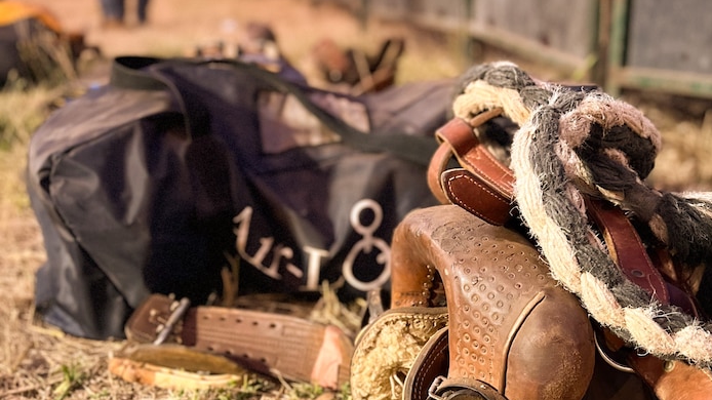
From where the picture was taken, the duffel bag at pixel (222, 188) is about 1.5 meters away.
Measured from the camera, the braided rope at pixel (684, 222) is 1.2 meters away.
The estimated depth of point (88, 375) from the camera is 1.4 meters.
